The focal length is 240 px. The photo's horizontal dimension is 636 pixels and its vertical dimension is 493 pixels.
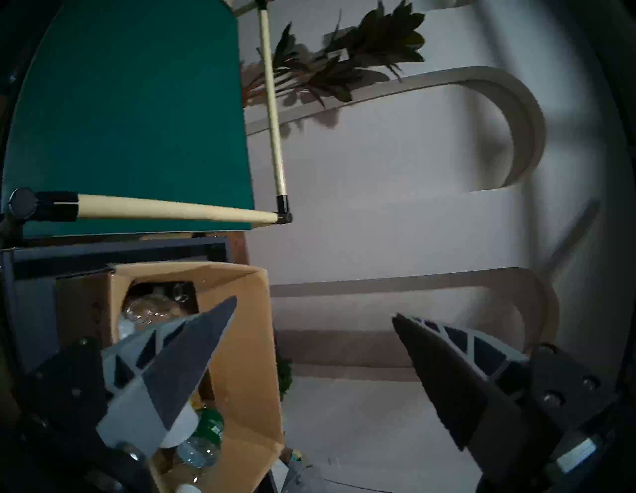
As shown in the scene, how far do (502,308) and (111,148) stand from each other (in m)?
2.33

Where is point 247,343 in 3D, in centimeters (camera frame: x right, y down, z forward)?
(-10.7, 15.5, 37.2)

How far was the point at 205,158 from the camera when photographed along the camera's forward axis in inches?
22.14

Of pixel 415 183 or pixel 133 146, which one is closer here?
pixel 133 146

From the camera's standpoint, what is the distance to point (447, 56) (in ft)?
4.55

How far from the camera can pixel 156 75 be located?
0.43m

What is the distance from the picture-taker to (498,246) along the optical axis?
1.46 m

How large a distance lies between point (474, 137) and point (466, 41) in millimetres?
680

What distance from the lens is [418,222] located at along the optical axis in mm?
1602

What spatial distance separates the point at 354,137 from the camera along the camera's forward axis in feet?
6.09

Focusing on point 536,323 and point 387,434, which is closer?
point 536,323

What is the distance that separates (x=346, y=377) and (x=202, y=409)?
184.7 cm

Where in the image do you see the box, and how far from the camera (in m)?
(240,343), 0.374 m

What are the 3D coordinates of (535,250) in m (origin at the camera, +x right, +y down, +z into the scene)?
(1.457, 0.038, 1.391)

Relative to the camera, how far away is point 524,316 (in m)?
1.64

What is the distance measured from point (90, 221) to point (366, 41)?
176.4cm

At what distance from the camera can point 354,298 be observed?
203.2 centimetres

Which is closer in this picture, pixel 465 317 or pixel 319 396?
pixel 465 317
